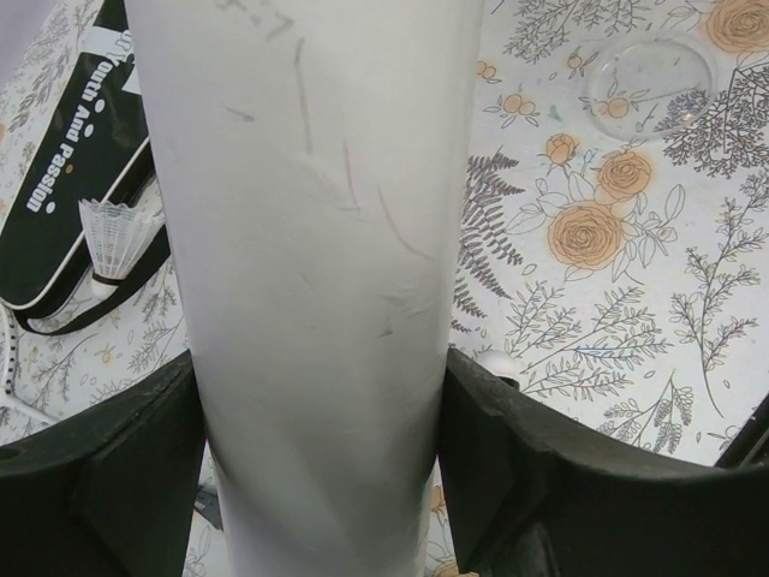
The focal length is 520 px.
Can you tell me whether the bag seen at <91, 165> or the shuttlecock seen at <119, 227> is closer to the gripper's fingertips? The shuttlecock
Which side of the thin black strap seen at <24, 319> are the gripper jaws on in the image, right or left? Right
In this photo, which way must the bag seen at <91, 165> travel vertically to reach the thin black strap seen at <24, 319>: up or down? Down
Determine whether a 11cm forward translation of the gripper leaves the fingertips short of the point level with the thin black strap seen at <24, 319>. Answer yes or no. Yes
